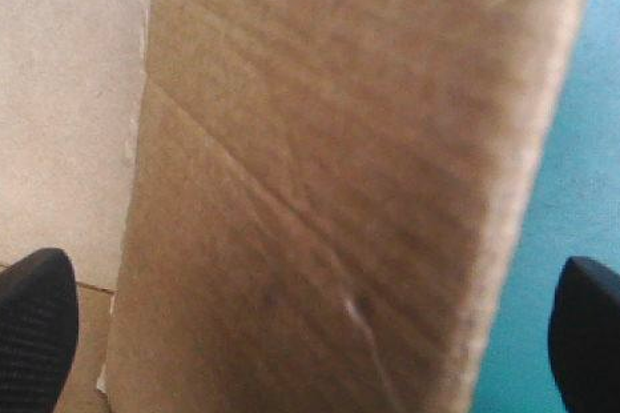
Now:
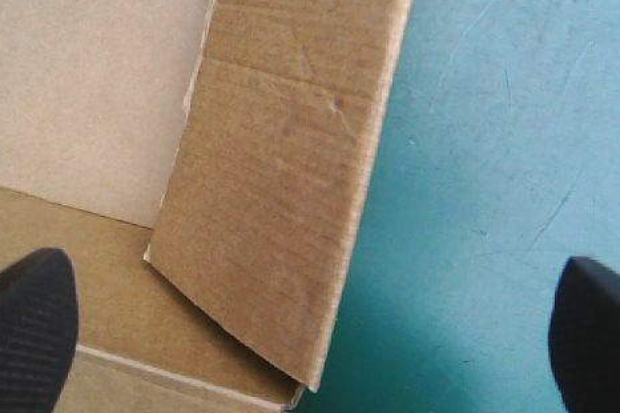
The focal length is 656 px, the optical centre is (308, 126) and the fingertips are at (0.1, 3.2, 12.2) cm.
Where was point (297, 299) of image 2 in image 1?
out of view
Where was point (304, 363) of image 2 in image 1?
out of view
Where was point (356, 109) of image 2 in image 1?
[403, 349]
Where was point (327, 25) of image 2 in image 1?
[333, 108]
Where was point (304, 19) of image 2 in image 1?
[286, 70]
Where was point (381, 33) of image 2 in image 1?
[462, 187]
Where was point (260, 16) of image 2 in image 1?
[214, 32]
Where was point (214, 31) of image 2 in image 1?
[154, 34]
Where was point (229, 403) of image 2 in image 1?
out of view
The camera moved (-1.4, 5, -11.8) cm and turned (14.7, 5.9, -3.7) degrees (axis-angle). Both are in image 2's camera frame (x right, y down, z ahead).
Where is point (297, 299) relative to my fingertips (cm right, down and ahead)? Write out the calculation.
In image 1: out of view, so can't triangulate
Depth by eye ≈ 18.9 cm
Right of the camera = (x - centre x) * depth / focal length = (297 - 308) * 18.9 / 656 = -0.3 cm
Down from the camera = (y - centre y) * depth / focal length = (299 - 126) * 18.9 / 656 = 5.0 cm
From the fingertips = (right, down, depth) - fingertips = (-0.3, 5.0, 18.9) - (0.1, 3.2, 12.2) = (-0.4, 1.8, 6.7) cm
Between the fingers? no
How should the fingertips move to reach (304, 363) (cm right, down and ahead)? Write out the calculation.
In image 1: out of view, so can't triangulate
Depth by eye ≈ 18.2 cm
Right of the camera = (x - centre x) * depth / focal length = (304 - 308) * 18.2 / 656 = -0.1 cm
Down from the camera = (y - centre y) * depth / focal length = (363 - 126) * 18.2 / 656 = 6.6 cm
From the fingertips = (right, down, depth) - fingertips = (-0.1, 6.6, 18.2) - (0.1, 3.2, 12.2) = (-0.2, 3.4, 6.0) cm
Between the fingers? no
